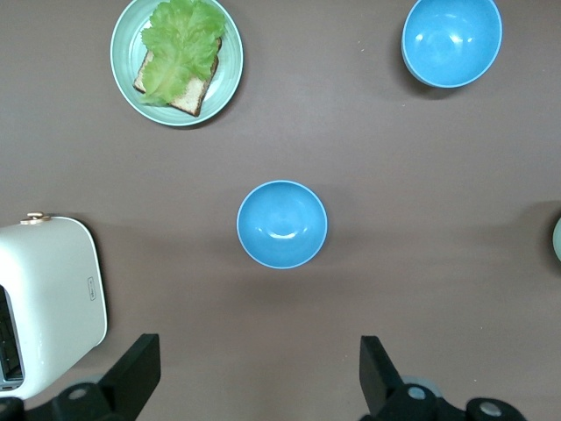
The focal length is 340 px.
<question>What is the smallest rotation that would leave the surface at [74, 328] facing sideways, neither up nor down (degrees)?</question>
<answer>1 degree</answer>
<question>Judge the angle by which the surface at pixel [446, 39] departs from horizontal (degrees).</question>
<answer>2 degrees</answer>
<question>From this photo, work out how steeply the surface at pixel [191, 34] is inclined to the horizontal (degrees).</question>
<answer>6 degrees</answer>
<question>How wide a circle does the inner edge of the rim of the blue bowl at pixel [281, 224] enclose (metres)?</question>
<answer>0.125 meters</answer>
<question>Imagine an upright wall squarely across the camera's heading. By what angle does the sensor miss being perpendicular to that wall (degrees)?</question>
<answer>8 degrees</answer>
